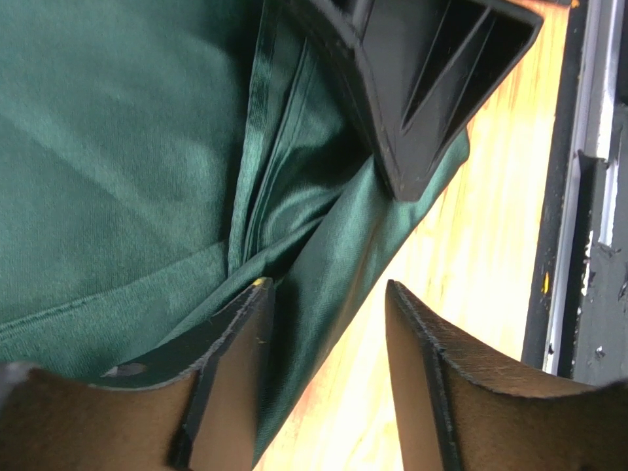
- the dark green soft cloth napkin near (x=140, y=165) distance from fingertips: 3 in
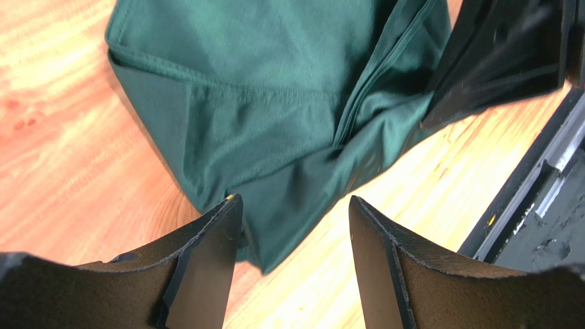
- the dark green soft cloth napkin near (x=275, y=85) distance from fingertips: 3 in
